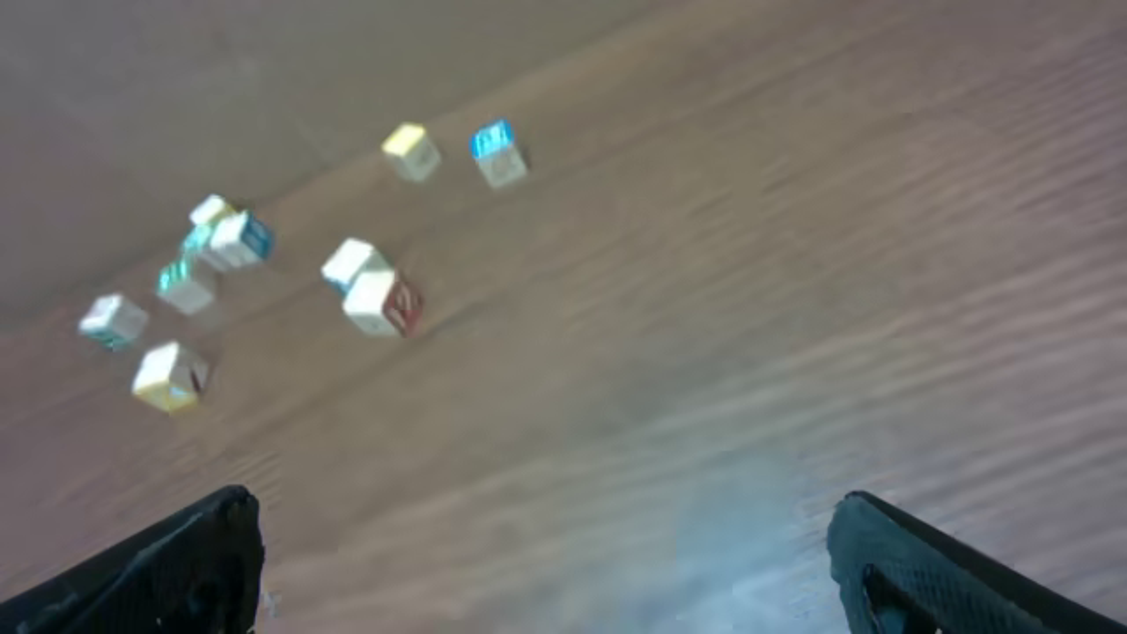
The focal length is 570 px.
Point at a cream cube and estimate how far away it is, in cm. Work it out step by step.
Position in the image: (169, 379)
Edge pixels: (141, 362), (201, 392)
Size in the image = √((201 - 141)² + (392 - 362)²) = 67 px
Actual size ≈ 4.5 cm
Depth = focal length × actual size / size in the image = 570 × 4.5 / 67 = 38.3 cm
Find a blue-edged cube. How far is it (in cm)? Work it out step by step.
Position in the image: (495, 150)
Edge pixels: (484, 127), (511, 182)
Size in the image = √((511 - 484)² + (182 - 127)²) = 61 px
Actual size ≈ 4.4 cm
Depth = focal length × actual size / size in the image = 570 × 4.4 / 61 = 41.1 cm
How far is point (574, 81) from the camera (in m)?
0.48
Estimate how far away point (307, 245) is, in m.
0.47
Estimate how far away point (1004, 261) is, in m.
0.25
